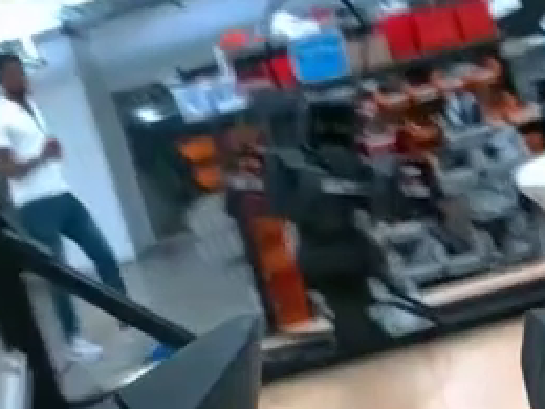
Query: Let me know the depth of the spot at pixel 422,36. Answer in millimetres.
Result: 2407
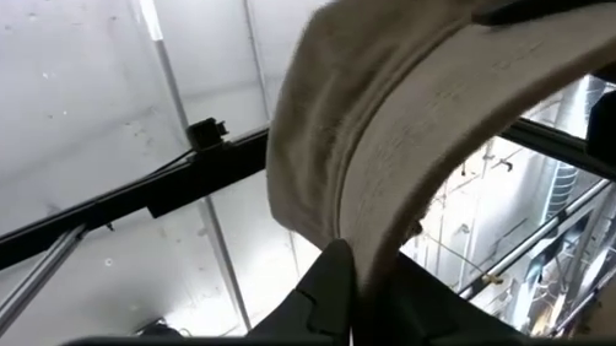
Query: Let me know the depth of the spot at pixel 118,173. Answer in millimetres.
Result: 1940
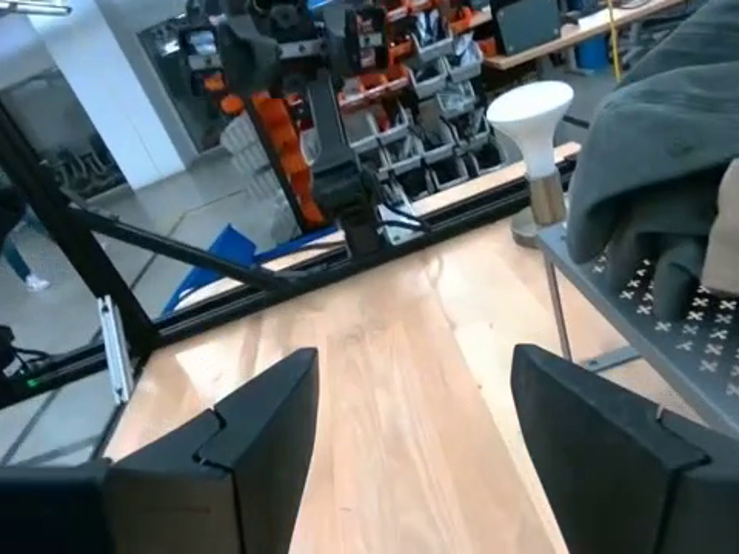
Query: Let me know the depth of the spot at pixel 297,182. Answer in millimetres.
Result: 2889
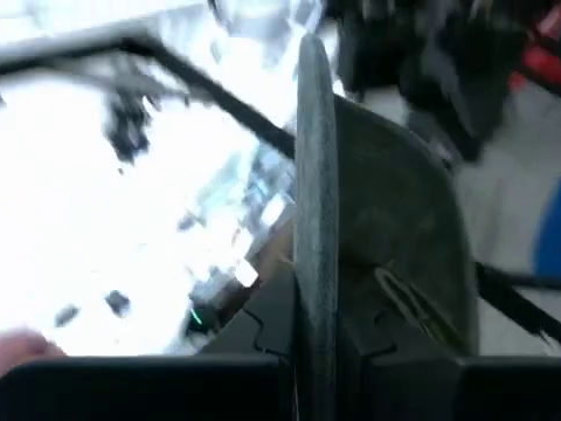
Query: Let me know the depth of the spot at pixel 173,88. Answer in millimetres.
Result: 708
